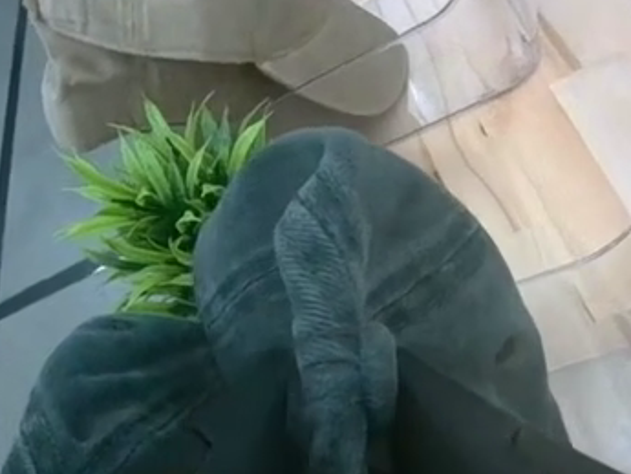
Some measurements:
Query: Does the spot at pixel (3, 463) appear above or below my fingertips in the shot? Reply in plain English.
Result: In the shot, the spot at pixel (3, 463) is below the fingertips.
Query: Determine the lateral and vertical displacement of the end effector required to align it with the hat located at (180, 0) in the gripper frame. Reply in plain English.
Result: It needs 5.9 centimetres to the left and 8.1 centimetres up.
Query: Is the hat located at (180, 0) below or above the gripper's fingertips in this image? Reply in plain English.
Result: The hat located at (180, 0) appears above the gripper's fingertips in the image.
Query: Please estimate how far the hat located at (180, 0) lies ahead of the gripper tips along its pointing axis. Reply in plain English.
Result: 20.2 centimetres ahead.
